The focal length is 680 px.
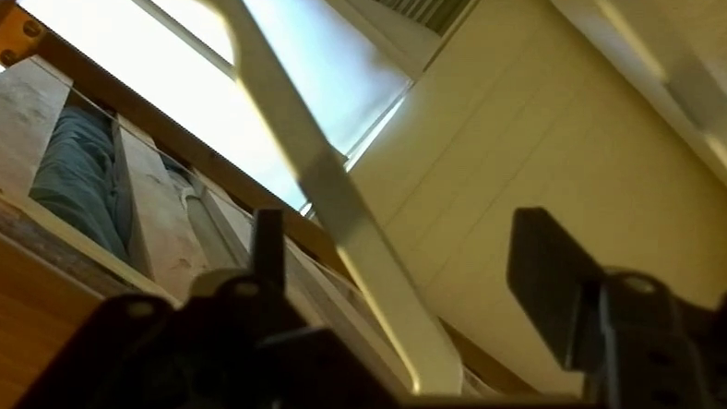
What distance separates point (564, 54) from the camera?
1.386 metres

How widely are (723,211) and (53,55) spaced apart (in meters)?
1.429

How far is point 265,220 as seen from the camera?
0.510 feet

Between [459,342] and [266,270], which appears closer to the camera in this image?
[266,270]

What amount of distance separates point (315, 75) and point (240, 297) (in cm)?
112.3

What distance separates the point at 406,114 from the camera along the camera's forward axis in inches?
51.45

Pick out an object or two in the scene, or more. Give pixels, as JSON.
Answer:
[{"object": "hanger", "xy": [286, 116]}]

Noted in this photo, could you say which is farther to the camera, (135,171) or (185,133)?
(185,133)

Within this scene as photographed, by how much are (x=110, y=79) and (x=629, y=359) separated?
1.075m

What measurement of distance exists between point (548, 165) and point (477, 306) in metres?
0.327

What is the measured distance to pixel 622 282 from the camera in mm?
133

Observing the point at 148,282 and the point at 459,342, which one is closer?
the point at 148,282

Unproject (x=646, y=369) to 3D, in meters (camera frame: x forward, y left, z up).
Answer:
(0.100, -0.038, -0.022)

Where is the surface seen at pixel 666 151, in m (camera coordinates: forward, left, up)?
(1.523, -0.634, 0.115)

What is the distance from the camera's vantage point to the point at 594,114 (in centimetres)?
144.7

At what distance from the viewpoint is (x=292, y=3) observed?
1.150 meters

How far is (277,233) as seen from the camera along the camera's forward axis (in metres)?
0.149

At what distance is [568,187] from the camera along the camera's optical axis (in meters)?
1.477
